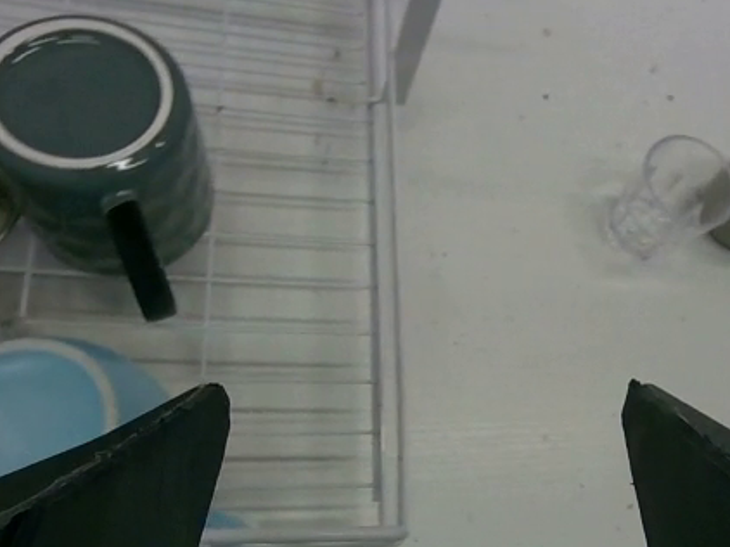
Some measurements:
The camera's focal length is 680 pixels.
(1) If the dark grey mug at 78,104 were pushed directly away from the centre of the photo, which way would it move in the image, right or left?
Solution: left
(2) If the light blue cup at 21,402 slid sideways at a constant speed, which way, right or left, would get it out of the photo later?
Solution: right
